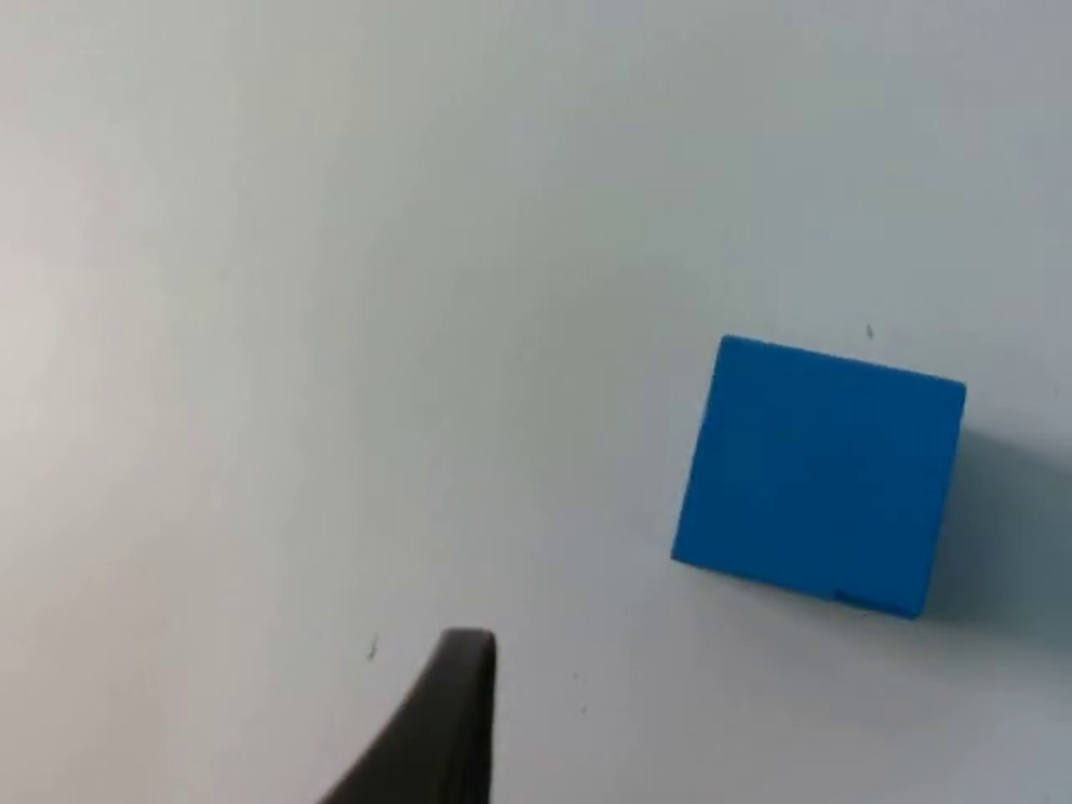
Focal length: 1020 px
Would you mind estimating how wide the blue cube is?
51 mm
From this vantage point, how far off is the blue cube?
218 mm
